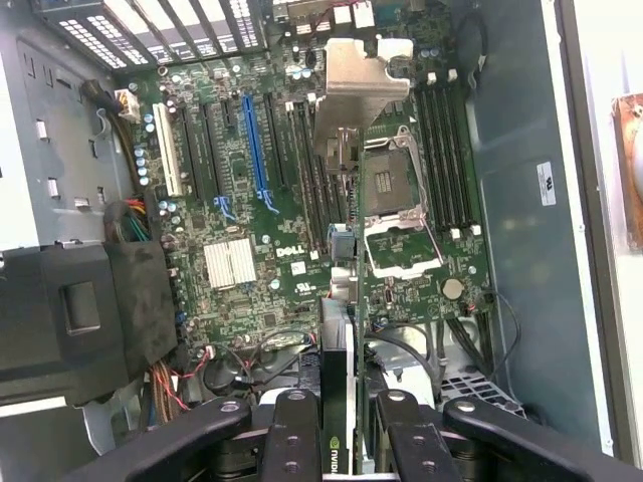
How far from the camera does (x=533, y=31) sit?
0.254m

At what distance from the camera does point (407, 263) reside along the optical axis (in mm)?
389

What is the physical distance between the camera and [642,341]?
0.417 m

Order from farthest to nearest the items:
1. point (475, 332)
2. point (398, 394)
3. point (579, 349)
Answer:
1. point (475, 332)
2. point (579, 349)
3. point (398, 394)

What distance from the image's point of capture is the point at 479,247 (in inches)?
15.33

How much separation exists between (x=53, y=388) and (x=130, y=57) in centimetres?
27.5

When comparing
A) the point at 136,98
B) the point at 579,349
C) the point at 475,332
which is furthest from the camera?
the point at 475,332

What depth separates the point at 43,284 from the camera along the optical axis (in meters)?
0.233

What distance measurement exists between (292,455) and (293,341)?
31.6 centimetres

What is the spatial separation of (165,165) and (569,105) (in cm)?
32.0

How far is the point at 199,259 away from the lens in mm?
382

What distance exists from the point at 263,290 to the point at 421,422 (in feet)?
0.997

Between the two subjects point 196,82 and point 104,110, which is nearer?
point 104,110

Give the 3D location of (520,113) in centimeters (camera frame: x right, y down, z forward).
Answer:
(15.1, -9.9, 29.5)

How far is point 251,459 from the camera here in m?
0.094

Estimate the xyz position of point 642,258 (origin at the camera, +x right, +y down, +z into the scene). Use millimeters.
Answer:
(341, 14, 415)

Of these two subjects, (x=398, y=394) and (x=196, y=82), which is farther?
(x=196, y=82)

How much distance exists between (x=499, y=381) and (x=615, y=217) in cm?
21.3

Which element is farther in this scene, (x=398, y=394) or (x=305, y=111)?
(x=305, y=111)

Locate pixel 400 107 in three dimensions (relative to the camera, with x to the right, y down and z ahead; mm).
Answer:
(76, -132, 378)

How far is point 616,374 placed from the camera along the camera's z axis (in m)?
0.245

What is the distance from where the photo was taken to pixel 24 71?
0.251m

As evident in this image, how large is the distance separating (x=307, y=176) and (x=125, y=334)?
0.208 meters
